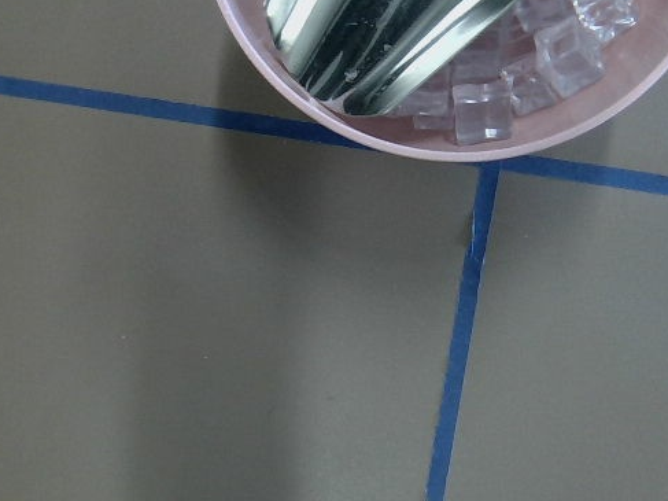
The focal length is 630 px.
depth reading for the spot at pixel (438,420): 34.2 cm
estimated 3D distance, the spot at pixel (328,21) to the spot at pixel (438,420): 21.0 cm
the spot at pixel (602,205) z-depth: 33.7 cm
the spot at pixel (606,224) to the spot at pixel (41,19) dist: 32.2 cm
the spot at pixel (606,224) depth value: 33.8 cm
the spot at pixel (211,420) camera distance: 34.5 cm
